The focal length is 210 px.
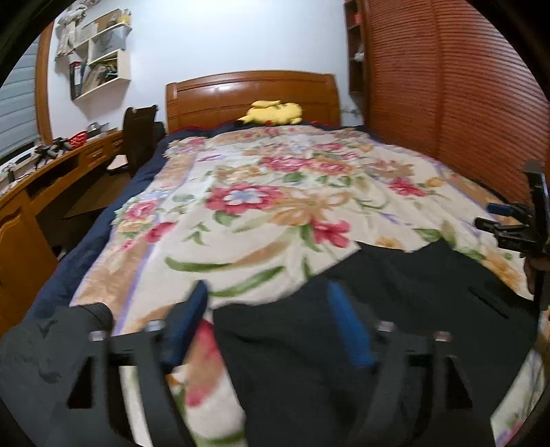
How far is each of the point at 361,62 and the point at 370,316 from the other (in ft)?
6.263

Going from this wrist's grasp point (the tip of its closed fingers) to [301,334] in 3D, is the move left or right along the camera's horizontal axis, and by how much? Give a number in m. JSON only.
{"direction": "right", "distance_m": 0.035}

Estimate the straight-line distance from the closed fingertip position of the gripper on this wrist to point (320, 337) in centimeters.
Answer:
11.8

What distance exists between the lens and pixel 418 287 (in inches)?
9.79

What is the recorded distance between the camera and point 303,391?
16.0 cm

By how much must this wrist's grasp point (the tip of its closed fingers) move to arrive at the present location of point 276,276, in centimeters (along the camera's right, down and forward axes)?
(1.1, 3.3, 17.6)

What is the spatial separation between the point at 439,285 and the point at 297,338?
0.243m

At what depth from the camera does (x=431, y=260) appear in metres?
0.291

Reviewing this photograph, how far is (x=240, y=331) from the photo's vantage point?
0.705 feet

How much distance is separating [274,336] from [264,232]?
0.725 ft

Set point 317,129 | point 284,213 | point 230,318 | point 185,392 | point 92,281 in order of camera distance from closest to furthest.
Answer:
point 185,392 < point 230,318 < point 92,281 < point 284,213 < point 317,129

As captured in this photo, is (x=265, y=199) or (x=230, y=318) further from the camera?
(x=265, y=199)

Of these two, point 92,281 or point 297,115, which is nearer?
point 92,281

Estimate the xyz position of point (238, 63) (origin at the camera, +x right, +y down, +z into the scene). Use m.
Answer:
(-0.240, -1.297, 1.244)

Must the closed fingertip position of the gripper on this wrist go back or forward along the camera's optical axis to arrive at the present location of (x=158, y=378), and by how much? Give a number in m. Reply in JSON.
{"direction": "back", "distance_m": 0.082}

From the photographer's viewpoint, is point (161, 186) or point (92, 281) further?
point (161, 186)

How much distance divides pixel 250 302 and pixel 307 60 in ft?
6.038

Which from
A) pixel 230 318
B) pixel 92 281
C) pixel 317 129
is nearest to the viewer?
pixel 230 318

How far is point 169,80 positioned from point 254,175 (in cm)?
135.0

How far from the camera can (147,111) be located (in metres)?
0.901

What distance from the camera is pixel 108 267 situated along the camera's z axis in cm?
32.0

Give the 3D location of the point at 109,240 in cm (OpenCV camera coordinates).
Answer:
(-38.5, 2.2, 40.2)

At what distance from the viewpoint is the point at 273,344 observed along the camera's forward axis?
20.2 centimetres

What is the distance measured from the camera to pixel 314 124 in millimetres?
1380

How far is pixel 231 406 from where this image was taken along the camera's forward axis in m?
0.154

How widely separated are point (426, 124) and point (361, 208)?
2.899ft

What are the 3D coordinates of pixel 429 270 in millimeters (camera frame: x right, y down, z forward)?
(266, 66, 274)
